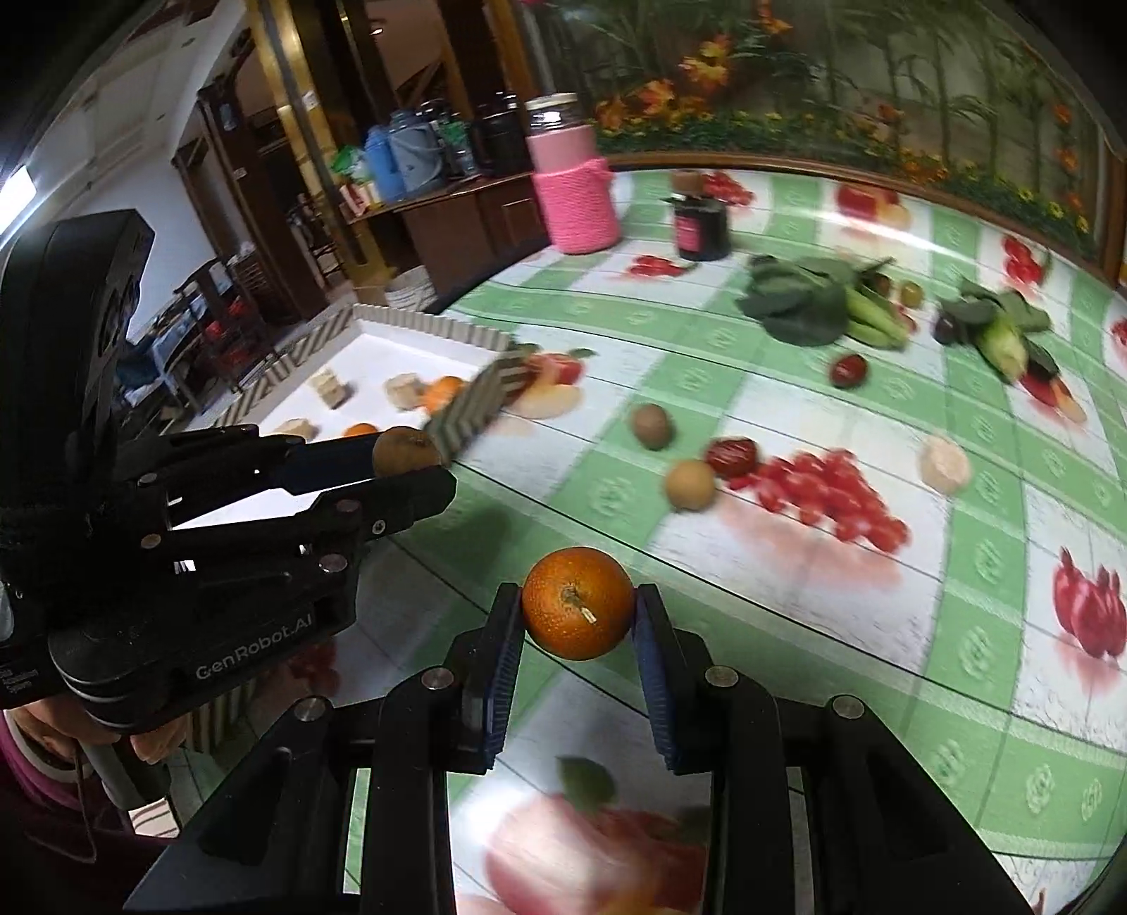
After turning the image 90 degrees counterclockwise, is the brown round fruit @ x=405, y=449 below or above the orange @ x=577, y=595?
below

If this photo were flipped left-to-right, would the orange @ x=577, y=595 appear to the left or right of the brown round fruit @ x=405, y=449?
left

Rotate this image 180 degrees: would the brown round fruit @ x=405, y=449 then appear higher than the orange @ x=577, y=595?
no

